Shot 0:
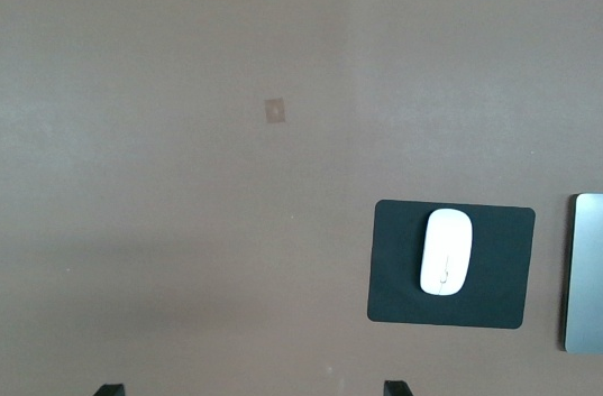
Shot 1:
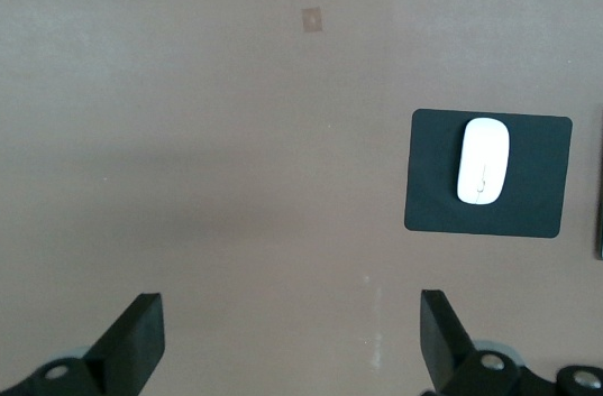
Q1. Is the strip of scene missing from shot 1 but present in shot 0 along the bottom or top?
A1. top

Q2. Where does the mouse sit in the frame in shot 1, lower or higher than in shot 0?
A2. higher

